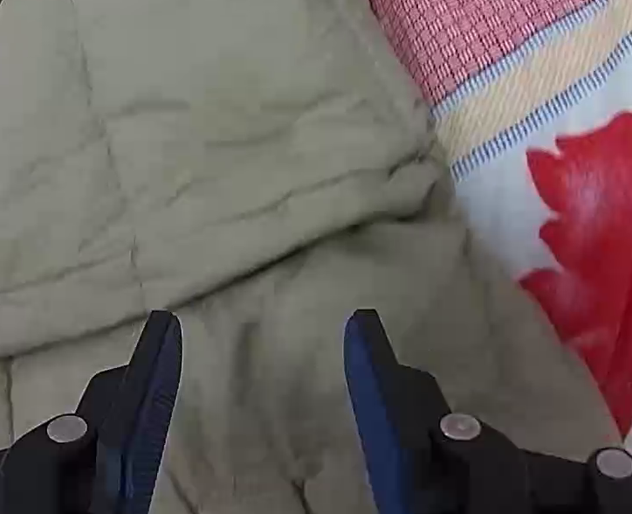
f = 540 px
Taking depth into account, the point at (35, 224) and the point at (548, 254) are 18.4 cm apart.
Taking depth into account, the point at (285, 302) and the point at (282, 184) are 3.8 cm apart.
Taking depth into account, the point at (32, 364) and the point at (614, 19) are 26.3 cm apart.
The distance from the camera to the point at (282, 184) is 17.3 cm.
